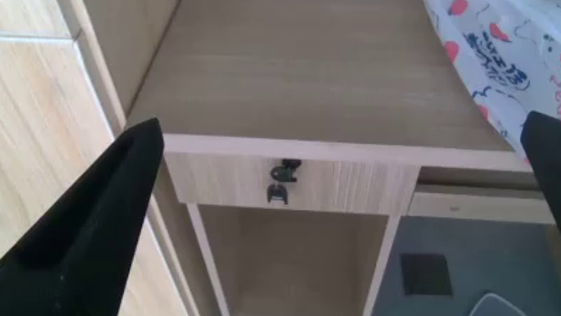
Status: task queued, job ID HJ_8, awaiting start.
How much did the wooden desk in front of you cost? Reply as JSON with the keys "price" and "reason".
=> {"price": null, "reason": "The price can't be told from the photo."}
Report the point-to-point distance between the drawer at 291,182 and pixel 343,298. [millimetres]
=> 533
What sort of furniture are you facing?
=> I'm facing a wood-look desk or table with a panel under its top and open space below.
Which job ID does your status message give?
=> The job ID is HJ_8.
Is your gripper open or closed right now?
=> My gripper is open, with its two fingers wide apart.
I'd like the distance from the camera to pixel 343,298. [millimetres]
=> 1004
